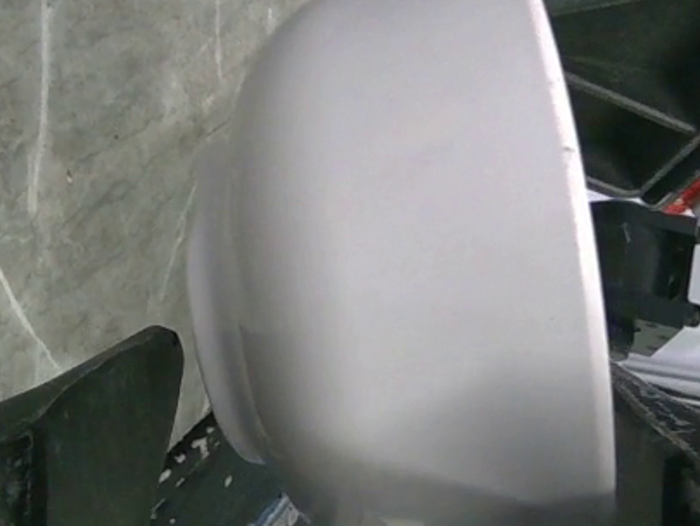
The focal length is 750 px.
Between pixel (415, 468) and pixel (57, 279), which is nearer the lens?
Answer: pixel (415, 468)
depth of pixel (509, 135)
I need it in centimetres.
Answer: 8.2 cm
Is pixel (14, 421) nearer to the camera than pixel (187, 352), or the other way round?
Answer: pixel (14, 421)
